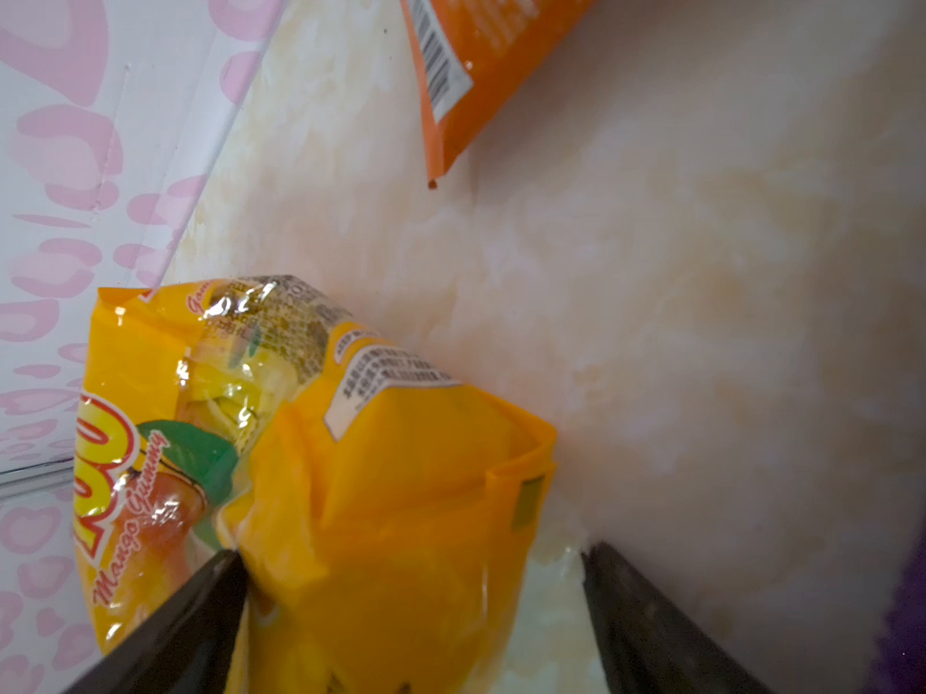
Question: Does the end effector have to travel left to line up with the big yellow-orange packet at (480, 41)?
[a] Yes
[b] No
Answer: b

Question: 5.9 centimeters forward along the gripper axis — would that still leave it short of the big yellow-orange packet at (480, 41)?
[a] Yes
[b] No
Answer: b

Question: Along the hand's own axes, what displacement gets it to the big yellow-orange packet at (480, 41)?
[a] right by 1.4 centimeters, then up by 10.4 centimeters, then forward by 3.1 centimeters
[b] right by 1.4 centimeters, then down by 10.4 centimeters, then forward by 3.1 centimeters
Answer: a

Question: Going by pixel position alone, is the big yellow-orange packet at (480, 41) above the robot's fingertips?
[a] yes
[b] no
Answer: a

